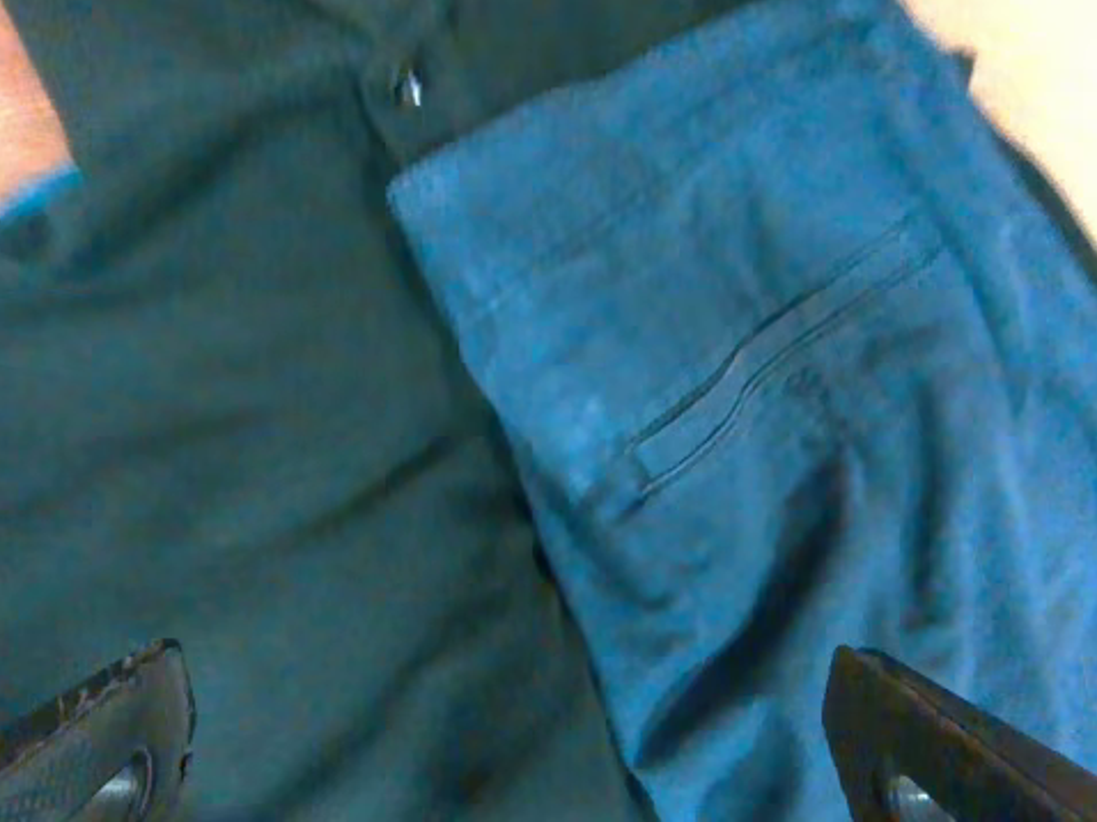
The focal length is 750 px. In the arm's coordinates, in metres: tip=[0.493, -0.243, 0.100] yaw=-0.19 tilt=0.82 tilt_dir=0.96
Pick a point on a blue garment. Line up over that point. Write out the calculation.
Blue garment: pixel (850, 446)
Going straight down, the gripper lands at: (379, 660)
Offset right in the image ~ 0.132 m
Offset up in the image ~ 0.060 m
Image right, in the arm's axes = (cos(yaw), sin(yaw)) = (cos(-0.19), sin(-0.19)) = (0.982, -0.189)
Image up, in the arm's axes = (-sin(yaw), cos(yaw)) = (0.189, 0.982)
Move = offset right * image right + offset up * image up = 0.132 * (0.982, -0.189) + 0.060 * (0.189, 0.982) = (0.141, 0.034) m
Target = tip + move = (0.493, -0.243) + (0.141, 0.034) = (0.634, -0.209) m
Length of the move = sqrt(0.141**2 + 0.034**2) = 0.145 m
Already lined up (within 0.02 m)? 0.145 >= 0.02, so no
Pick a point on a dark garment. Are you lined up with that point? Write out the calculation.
Dark garment: pixel (152, 441)
Going straight down, the gripper lands at: (379, 660)
Offset right in the image ~ -0.053 m
Offset up in the image ~ 0.045 m
Image right, in the arm's axes = (cos(yaw), sin(yaw)) = (cos(-0.19), sin(-0.19)) = (0.982, -0.189)
Image up, in the arm's axes = (-sin(yaw), cos(yaw)) = (0.189, 0.982)
Move = offset right * image right + offset up * image up = -0.053 * (0.982, -0.189) + 0.045 * (0.189, 0.982) = (-0.044, 0.054) m
Target = tip + move = (0.493, -0.243) + (-0.044, 0.054) = (0.449, -0.189) m
Length of the move = sqrt((-0.044)**2 + 0.054**2) = 0.070 m
Lined up (within 0.02 m)? 0.070 >= 0.02, so no
